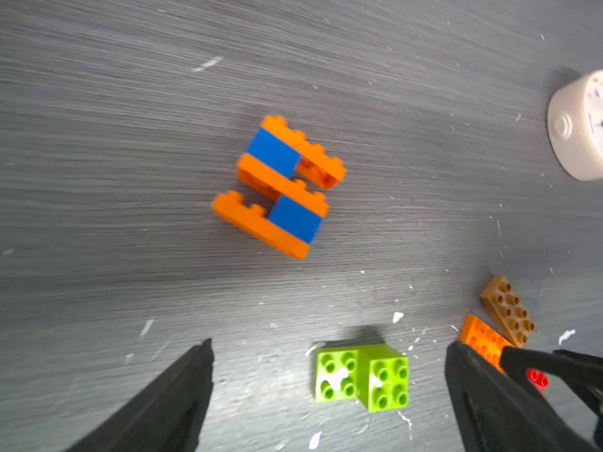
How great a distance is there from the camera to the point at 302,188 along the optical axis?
6.80 inches

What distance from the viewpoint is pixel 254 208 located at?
0.162 meters

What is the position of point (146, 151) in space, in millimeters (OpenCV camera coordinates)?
(-102, -47, 175)

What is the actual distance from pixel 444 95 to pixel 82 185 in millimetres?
317

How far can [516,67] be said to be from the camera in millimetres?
293

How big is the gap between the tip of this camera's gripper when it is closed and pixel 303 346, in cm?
10.2

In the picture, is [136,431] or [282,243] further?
[282,243]

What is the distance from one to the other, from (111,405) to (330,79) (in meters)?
0.263

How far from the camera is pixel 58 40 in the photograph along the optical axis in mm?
167

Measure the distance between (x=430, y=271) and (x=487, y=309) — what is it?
0.079 meters

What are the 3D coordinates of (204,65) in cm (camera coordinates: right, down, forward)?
(-7.0, -11.1, 19.0)

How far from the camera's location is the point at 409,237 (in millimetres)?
225

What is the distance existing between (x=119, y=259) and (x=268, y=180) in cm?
10.2

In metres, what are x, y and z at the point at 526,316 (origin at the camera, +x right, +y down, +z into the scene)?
(0.228, 0.086, 0.238)

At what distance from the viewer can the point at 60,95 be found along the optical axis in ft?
0.543

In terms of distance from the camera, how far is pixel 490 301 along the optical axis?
23.4 cm

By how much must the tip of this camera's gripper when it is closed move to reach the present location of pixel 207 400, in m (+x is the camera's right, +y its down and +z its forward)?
(-0.044, 0.014, 0.005)

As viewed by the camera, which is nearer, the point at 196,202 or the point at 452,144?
the point at 196,202

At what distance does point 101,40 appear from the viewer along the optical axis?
0.570 feet

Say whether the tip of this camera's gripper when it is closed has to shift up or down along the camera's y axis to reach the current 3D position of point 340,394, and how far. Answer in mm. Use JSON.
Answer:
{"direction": "down", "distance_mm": 67}

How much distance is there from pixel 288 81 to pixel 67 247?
0.182m

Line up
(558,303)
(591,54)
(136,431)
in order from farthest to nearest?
(591,54), (558,303), (136,431)

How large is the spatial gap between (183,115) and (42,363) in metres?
0.158

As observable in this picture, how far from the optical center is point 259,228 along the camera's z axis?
159 millimetres

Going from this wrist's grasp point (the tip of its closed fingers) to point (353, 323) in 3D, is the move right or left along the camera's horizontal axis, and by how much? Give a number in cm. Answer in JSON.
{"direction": "right", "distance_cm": 3.4}

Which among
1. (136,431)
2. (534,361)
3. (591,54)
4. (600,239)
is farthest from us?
(591,54)

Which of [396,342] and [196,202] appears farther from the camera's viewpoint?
[396,342]
